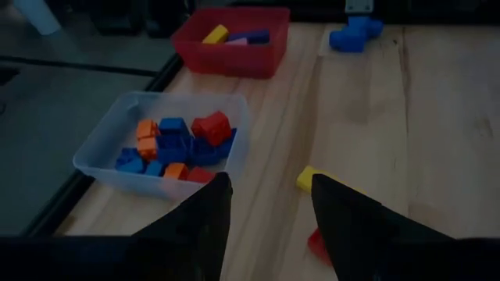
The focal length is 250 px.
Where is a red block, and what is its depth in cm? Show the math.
Pixel: (216, 128)
Edge pixels: (209, 115), (223, 140)
Apparent span = √((223 − 209)² + (140 − 115)²) = 29 px
Real span ≈ 3.6 cm
Depth = focal length × real span ÷ apparent span = 250 × 3.6 ÷ 29 = 31.0 cm
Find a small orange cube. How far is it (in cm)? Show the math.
Pixel: (176, 171)
Edge pixels: (167, 169), (188, 172)
Apparent span = √((188 − 167)² + (172 − 169)²) = 21 px
Real span ≈ 2.5 cm
Depth = focal length × real span ÷ apparent span = 250 × 2.5 ÷ 21 = 29.8 cm
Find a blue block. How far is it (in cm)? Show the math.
Pixel: (173, 125)
Edge pixels: (158, 126), (186, 126)
Apparent span = 186 − 158 = 28 px
Real span ≈ 3.7 cm
Depth = focal length × real span ÷ apparent span = 250 × 3.7 ÷ 28 = 33.0 cm
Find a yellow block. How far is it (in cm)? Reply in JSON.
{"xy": [217, 36], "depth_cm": 47.6}
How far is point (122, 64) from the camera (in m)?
2.267
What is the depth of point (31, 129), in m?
1.842
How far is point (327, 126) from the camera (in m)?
0.347
